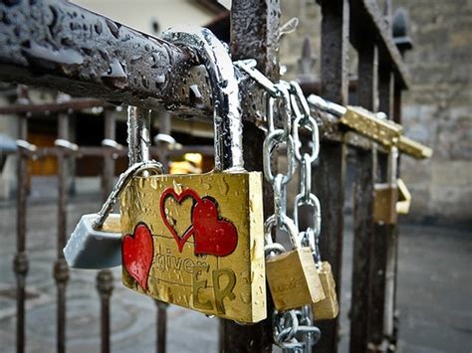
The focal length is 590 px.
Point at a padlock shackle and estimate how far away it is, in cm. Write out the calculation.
Pixel: (218, 90)
Edges: (197, 27), (240, 170)
Apparent size = √((240 - 197)² + (170 - 27)²) = 149 px
Physical size ≈ 4.8 cm
Depth = focal length × physical size / apparent size = 590 × 4.8 / 149 = 19.0 cm
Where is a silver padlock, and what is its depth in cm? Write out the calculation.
Pixel: (103, 229)
Edges: (78, 267), (143, 161)
Apparent size = √((143 - 78)² + (267 - 161)²) = 124 px
Physical size ≈ 4.7 cm
Depth = focal length × physical size / apparent size = 590 × 4.7 / 124 = 22.4 cm
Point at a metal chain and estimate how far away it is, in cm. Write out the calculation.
Pixel: (306, 169)
Edges: (298, 84), (320, 268)
Apparent size = √((320 - 298)² + (268 - 84)²) = 185 px
Physical size ≈ 7.0 cm
Depth = focal length × physical size / apparent size = 590 × 7.0 / 185 = 22.3 cm
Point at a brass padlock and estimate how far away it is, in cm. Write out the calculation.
Pixel: (200, 217)
Edges: (194, 308), (210, 32)
Apparent size = √((210 - 194)² + (308 - 32)²) = 276 px
Physical size ≈ 8.9 cm
Depth = focal length × physical size / apparent size = 590 × 8.9 / 276 = 19.0 cm
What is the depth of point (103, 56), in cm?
16.7
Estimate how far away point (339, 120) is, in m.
0.298
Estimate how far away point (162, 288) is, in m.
0.202
